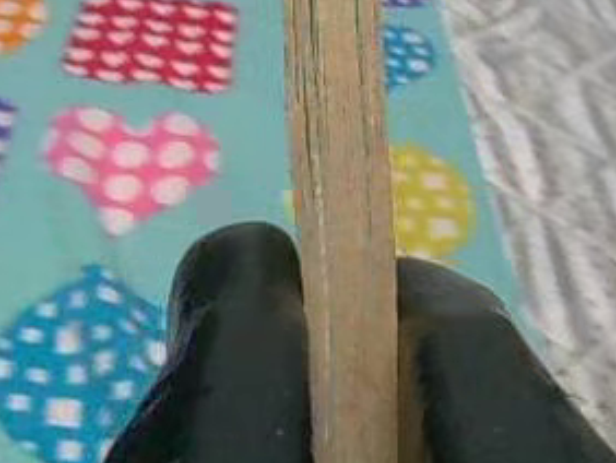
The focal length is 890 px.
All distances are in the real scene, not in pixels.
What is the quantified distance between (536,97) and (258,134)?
24.5 cm

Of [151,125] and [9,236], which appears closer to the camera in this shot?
[9,236]

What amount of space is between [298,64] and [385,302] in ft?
0.078

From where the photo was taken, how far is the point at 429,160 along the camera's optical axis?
660 millimetres

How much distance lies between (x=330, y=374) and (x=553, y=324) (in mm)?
507

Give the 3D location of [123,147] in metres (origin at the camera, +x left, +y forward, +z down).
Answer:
(0.130, 0.621, -0.059)

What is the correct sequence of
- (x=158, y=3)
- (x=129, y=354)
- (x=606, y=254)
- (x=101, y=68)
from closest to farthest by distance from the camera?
(x=129, y=354) < (x=606, y=254) < (x=101, y=68) < (x=158, y=3)

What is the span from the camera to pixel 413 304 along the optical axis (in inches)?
2.94

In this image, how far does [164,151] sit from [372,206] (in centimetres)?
55.9

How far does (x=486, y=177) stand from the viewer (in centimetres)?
65.5

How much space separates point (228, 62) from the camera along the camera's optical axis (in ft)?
2.354

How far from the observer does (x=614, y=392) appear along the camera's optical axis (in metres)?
0.523

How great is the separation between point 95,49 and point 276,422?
0.680m

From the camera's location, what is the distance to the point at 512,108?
0.729 m

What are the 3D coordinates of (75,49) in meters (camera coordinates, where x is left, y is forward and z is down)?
(0.184, 0.699, -0.144)

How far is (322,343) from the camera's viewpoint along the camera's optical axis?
0.073 m

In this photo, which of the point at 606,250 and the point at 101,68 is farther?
the point at 101,68

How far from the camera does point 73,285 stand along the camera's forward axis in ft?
1.709

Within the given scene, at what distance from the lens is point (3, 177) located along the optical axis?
0.580 metres

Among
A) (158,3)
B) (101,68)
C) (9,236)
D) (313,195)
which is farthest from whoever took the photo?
(158,3)

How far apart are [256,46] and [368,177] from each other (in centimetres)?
68.0

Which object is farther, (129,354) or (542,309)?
(542,309)

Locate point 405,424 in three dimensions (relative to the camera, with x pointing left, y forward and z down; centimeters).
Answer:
(-0.7, 6.9, 1.5)
